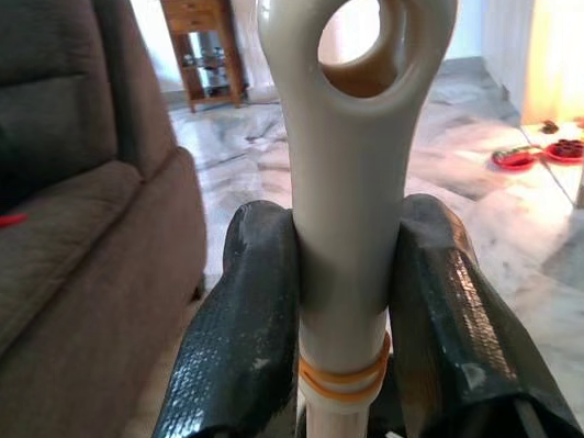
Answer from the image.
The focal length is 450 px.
Tell me how far into the scene the surface at (305, 158) sits, measured from the camera. Tell me briefly. Around 0.075 m.
Guess how far the surface at (19, 135) is from the lens. Answer in a sentence. The surface at (19, 135) sits about 0.825 m away.
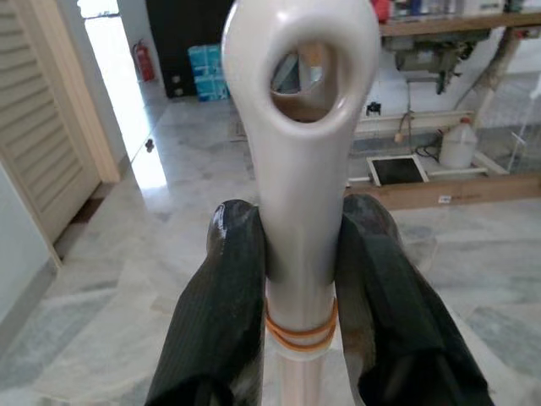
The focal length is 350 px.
Tell me how far into the scene the surface at (314, 329) sits, measured from the camera. Tell me briefly. Around 0.108 m.
Guess how far the surface at (268, 150) is from the lens. Answer in a sentence. The surface at (268, 150) sits about 0.069 m away.
